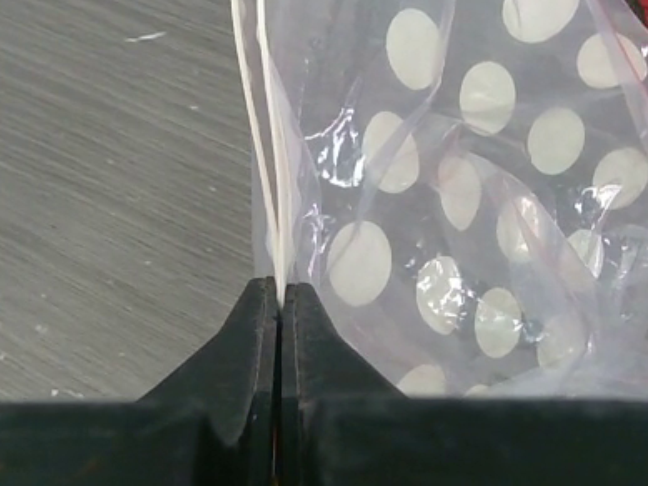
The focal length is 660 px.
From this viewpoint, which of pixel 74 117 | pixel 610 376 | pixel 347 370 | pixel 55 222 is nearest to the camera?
pixel 347 370

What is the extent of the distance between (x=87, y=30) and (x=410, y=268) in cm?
28.0

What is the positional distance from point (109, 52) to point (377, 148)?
0.249 meters

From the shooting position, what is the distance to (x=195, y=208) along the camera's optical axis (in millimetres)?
351

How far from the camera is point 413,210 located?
0.740 feet

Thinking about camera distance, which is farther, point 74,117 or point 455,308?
point 74,117

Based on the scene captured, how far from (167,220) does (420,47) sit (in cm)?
18.4

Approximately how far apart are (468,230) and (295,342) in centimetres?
14.9

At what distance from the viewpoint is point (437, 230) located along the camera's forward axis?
0.774 ft

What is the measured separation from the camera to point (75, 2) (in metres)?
0.401

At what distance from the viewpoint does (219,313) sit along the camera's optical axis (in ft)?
1.084

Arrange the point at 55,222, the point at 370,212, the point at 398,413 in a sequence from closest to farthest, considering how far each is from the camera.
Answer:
1. the point at 398,413
2. the point at 370,212
3. the point at 55,222

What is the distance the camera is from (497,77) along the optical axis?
0.232 meters

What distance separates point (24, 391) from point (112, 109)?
0.164 meters

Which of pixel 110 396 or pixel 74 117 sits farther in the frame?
pixel 74 117

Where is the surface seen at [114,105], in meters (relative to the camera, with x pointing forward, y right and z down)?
(0.374, -0.123, -0.080)

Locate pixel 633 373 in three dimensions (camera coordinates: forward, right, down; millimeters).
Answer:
(313, 144, 61)

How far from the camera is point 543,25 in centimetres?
22.9

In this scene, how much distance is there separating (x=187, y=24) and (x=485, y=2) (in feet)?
0.743

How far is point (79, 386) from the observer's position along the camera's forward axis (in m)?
0.317

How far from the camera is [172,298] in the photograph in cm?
33.3

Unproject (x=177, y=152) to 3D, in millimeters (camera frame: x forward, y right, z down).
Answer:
(363, -83, -51)
